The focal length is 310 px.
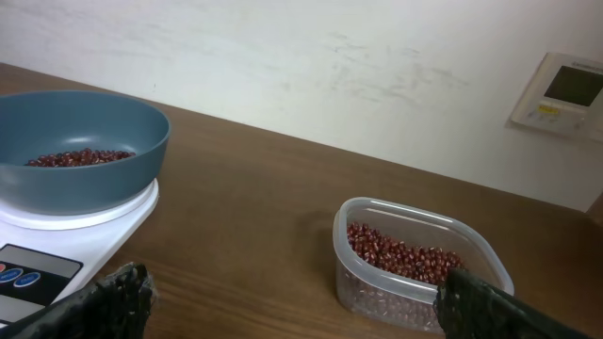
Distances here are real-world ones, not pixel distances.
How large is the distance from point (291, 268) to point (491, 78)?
488 mm

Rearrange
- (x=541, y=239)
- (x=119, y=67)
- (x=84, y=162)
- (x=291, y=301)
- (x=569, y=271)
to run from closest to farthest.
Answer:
1. (x=291, y=301)
2. (x=84, y=162)
3. (x=569, y=271)
4. (x=541, y=239)
5. (x=119, y=67)

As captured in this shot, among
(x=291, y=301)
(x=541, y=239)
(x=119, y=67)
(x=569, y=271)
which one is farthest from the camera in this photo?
(x=119, y=67)

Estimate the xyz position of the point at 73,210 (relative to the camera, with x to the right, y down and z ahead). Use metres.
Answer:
(-0.195, 0.036, 0.262)

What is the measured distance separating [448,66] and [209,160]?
0.442 metres

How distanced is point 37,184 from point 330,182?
37.5cm

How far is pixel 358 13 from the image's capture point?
0.519 meters

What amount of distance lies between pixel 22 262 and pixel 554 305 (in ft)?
1.816

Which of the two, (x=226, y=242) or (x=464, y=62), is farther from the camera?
(x=464, y=62)

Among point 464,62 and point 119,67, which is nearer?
point 464,62

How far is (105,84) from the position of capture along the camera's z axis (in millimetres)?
638

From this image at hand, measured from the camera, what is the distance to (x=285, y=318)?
27.6 cm

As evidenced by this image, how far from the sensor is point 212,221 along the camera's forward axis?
0.364 metres

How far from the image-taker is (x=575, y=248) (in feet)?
1.623

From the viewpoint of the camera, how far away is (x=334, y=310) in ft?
0.969

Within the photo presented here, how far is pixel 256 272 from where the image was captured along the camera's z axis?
1.028 ft

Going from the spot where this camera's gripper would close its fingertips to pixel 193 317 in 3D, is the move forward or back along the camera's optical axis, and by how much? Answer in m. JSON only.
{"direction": "forward", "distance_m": 0.163}

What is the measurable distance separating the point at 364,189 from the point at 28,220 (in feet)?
1.391

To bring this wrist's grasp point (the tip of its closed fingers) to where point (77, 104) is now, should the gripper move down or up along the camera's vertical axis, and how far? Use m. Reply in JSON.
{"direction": "up", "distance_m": 0.109}

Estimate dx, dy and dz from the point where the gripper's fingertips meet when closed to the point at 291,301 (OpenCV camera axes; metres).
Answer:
(-0.007, 0.093, 0.198)

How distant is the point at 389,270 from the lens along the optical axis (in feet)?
0.975

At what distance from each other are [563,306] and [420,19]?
45.8 centimetres

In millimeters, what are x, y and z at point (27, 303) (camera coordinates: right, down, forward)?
(-199, 99, 223)

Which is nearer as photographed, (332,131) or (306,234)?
(306,234)

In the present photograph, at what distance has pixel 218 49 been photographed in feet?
1.890

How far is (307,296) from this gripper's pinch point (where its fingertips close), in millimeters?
227

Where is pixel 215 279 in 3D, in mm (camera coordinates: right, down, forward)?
(-81, 107, 296)
